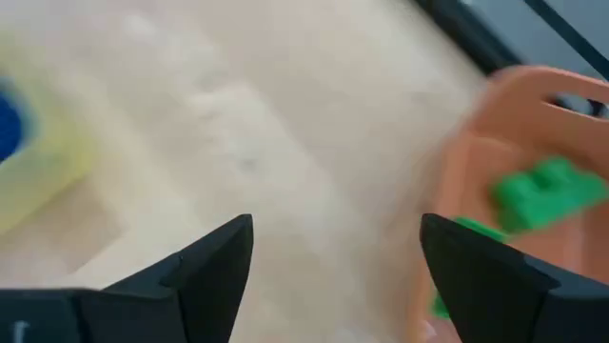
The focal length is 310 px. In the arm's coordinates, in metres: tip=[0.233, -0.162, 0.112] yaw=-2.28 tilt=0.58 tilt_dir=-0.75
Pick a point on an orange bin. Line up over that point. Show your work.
Orange bin: at (520, 130)
Spot straight below the gripper: (315, 234)
Offset right in the image ≈ 0.148 m
Offset up in the image ≈ 0.074 m
Image right, in the arm's axes = (cos(yaw), sin(yaw)) = (cos(-2.28), sin(-2.28)) = (-0.651, -0.759)
Image up, in the arm's axes = (-sin(yaw), cos(yaw)) = (0.759, -0.651)
Move = offset right × image right + offset up × image up = 0.148 × (-0.651, -0.759) + 0.074 × (0.759, -0.651) = (-0.040, -0.161) m
Goal = tip + move = (0.233, -0.162) + (-0.040, -0.161) = (0.193, -0.323) m
Distance to move = √((-0.040)² + (-0.161)²) = 0.166 m
Lined up already (within 0.02 m)? 0.166 ≥ 0.02, so no
